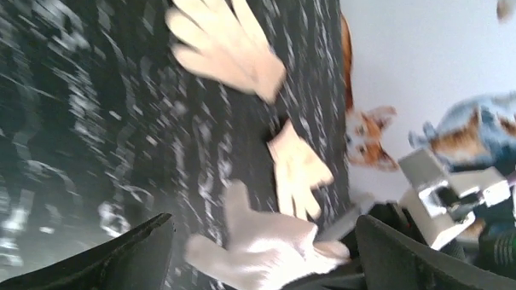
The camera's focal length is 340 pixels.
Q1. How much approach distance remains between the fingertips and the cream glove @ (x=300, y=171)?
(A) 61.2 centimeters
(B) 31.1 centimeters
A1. (B)

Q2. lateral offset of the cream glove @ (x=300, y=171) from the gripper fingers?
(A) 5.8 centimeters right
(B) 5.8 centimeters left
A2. (A)

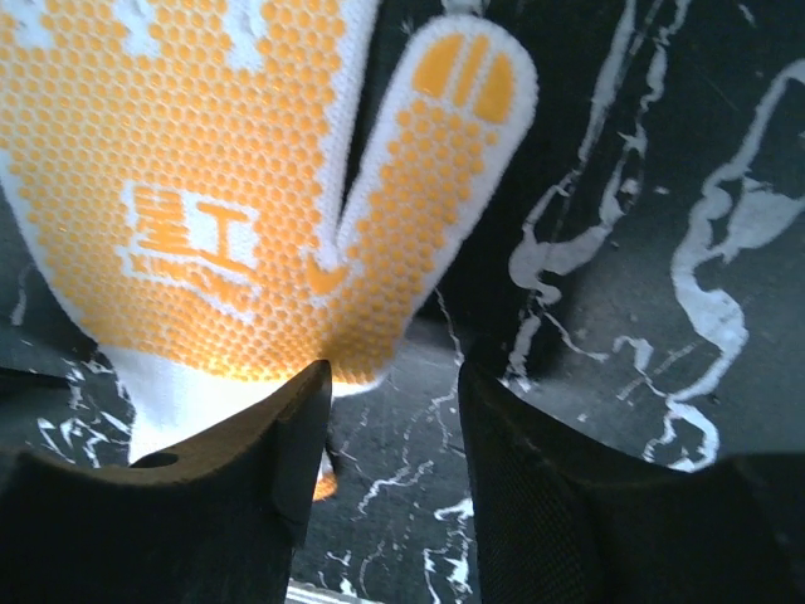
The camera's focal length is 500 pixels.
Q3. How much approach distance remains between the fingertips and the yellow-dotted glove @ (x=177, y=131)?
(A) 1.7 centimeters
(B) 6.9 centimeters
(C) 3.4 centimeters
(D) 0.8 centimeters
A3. (C)

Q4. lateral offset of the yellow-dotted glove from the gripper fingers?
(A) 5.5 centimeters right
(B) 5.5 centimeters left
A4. (B)

